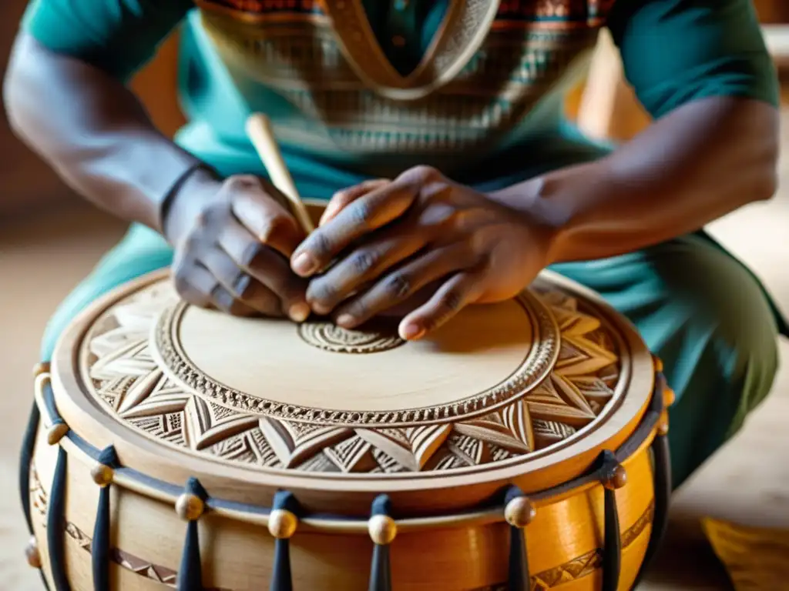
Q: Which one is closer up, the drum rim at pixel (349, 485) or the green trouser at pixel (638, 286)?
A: the drum rim
